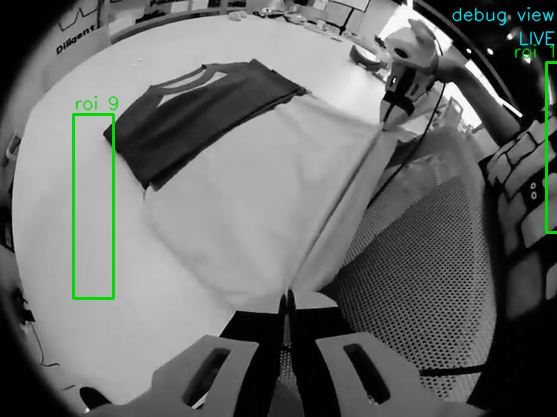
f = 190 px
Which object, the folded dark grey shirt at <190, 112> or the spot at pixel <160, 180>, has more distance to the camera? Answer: the folded dark grey shirt at <190, 112>
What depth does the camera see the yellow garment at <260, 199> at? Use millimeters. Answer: 174 millimetres
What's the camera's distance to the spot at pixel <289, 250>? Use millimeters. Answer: 143 millimetres
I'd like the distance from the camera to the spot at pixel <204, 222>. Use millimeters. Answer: 157 millimetres
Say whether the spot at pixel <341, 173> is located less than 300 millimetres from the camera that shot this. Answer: yes
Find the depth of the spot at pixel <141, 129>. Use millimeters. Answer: 181 millimetres
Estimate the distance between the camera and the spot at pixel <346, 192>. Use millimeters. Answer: 172 millimetres
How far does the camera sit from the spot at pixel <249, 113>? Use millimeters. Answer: 243 millimetres
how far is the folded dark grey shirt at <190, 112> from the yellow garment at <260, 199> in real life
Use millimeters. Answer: 171 millimetres
